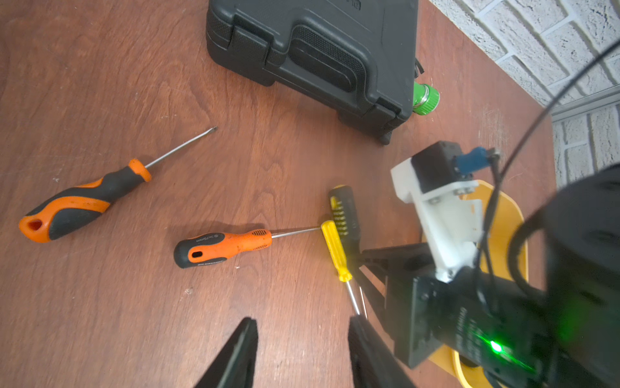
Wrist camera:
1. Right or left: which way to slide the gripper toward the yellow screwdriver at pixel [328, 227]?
Right.
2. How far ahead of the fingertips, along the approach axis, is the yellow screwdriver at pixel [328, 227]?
0.15 m.
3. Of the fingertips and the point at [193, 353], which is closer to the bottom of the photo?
The point at [193, 353].
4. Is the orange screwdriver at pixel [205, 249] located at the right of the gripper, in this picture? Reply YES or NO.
NO.
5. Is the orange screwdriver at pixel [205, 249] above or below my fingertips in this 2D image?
Above.
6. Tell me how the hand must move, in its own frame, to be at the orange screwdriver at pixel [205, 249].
0.08 m left, 0.03 m down, 0.08 m forward.
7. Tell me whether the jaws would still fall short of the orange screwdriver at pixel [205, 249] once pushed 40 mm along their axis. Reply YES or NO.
YES.
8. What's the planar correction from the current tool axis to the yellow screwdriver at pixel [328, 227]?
0.03 m right, 0.05 m down.
